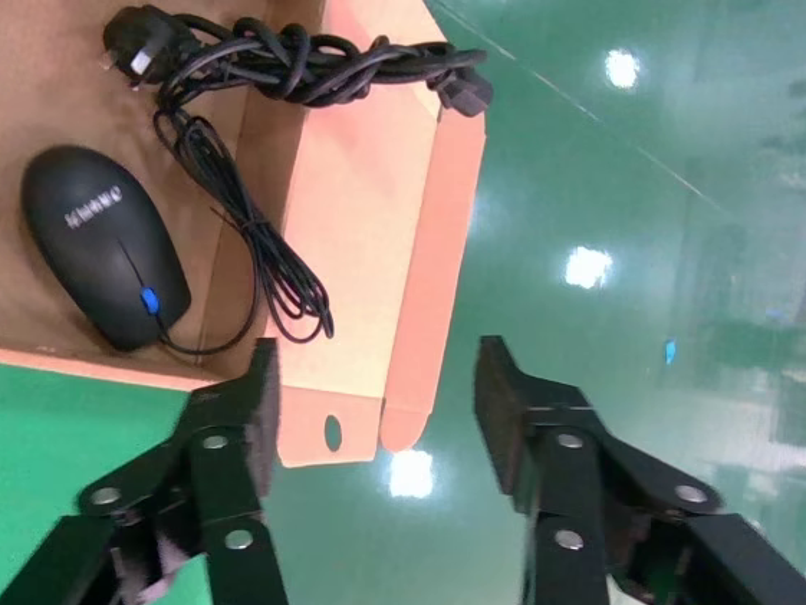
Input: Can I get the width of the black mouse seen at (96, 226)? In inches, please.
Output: About 2.3 in.
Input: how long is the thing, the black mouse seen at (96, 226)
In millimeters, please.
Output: Roughly 104 mm at its longest.
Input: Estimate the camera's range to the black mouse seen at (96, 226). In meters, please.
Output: The black mouse seen at (96, 226) sits about 0.303 m away.
